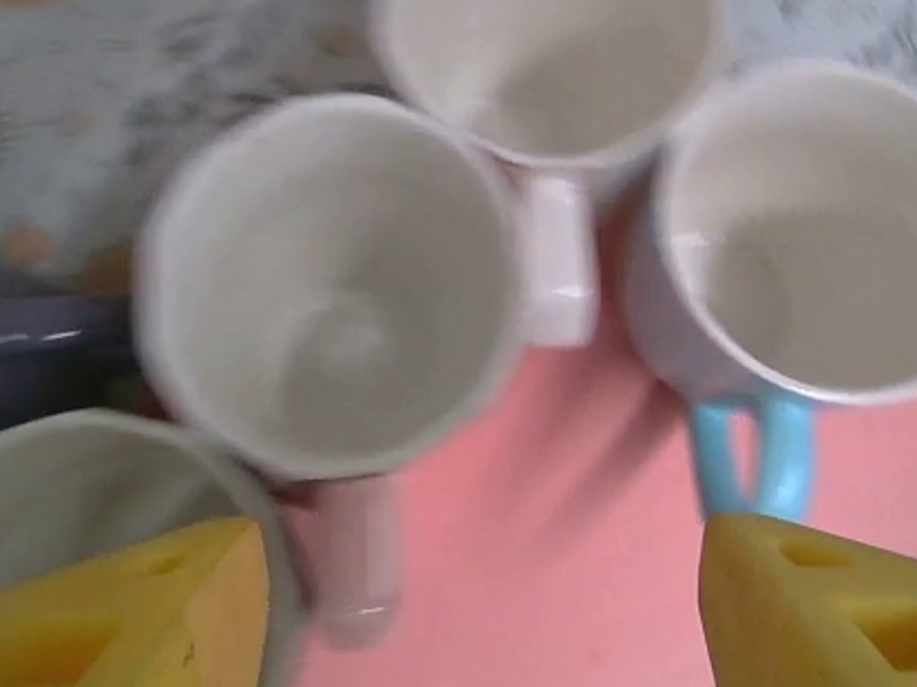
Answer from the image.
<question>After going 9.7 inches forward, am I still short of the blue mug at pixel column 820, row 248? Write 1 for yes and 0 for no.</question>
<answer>0</answer>
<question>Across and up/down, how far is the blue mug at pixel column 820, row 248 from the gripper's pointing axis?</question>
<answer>right 4.1 inches and down 1.7 inches</answer>
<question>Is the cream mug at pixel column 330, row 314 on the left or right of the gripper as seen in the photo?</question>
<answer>left</answer>
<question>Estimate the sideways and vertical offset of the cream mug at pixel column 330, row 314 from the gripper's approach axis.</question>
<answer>left 1.8 inches and down 2.8 inches</answer>
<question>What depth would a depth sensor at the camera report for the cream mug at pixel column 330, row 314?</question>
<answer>approximately 11.0 inches</answer>
